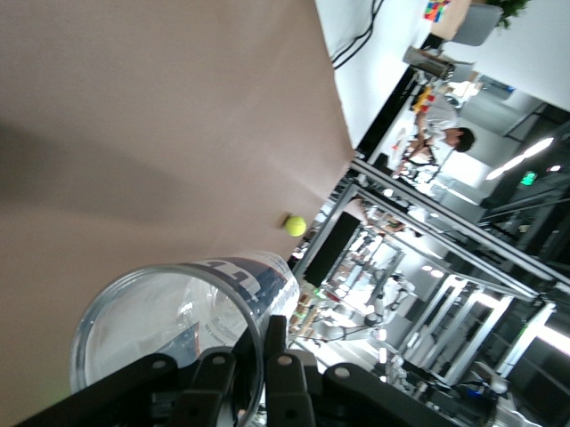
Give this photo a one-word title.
Workshop
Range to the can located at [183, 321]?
about 20.7 cm
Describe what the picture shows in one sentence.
A tilted view from a black gripper shows a clear, open cylindrical container and a small yellow-green ball on a brown surface, with a person and metal framing in a bright, cluttered workspace behind.
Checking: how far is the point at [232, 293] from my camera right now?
about 13.9 cm
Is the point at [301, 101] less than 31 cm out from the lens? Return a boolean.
false
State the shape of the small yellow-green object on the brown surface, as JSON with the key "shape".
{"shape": "round"}
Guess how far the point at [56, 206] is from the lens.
about 35.1 cm
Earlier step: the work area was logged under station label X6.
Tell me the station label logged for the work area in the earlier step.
The work area was logged under station label X6.
